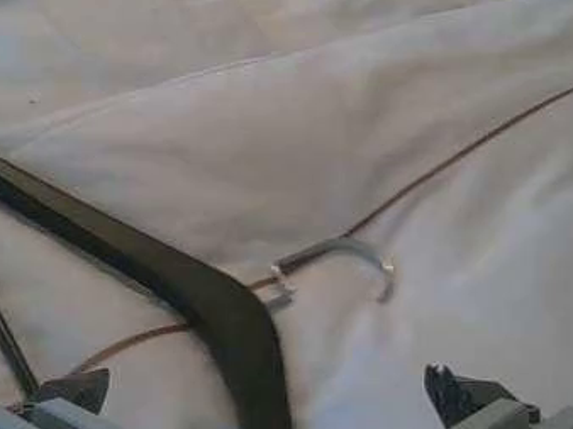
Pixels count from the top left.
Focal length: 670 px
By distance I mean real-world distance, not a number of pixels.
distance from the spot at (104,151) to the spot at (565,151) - 13.5 inches
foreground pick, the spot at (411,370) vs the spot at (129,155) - the spot at (411,370)
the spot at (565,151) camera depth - 20.4 inches
